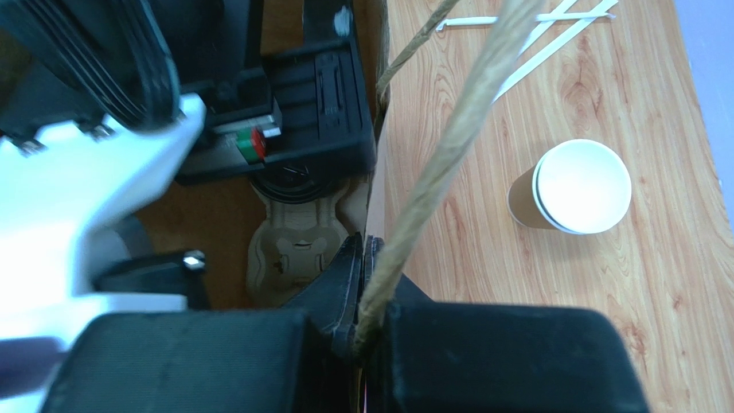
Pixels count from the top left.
### Camera-to-surface at [657, 323] range in millimeters? Digits only.
431

### how far apart the surface at [485, 166] and the surface at [436, 84]
(Unit: millimeters) Digits only.
118

### What's the straight distance from the surface at [592, 76] over to the surface at [639, 372] in millimeters? Digits only.
363

### Please tell me the depth of the surface at [639, 372] as seen from the camera. (Unit: millimeters) Digits only.
422

### How far off is the surface at [485, 166] from whoever took this picture in millimeters? Digits only.
447

### the surface at [267, 131] further than 200 millimeters from cam
Reply YES or NO.
NO

